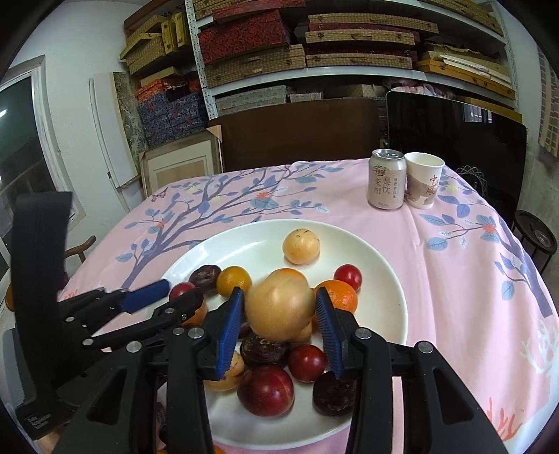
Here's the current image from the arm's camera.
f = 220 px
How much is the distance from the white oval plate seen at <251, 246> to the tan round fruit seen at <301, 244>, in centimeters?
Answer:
Around 7.3 cm, point to point.
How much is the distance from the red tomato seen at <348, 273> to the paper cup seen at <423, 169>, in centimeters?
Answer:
Around 21.9 cm, point to point.
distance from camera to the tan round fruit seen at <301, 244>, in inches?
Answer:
The depth is 9.5 in.
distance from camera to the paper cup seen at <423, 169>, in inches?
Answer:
It's roughly 10.5 in from the lens.
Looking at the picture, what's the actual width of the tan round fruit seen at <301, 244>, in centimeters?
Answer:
Close to 4.3 cm.
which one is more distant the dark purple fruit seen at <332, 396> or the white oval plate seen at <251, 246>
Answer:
The white oval plate is deeper.
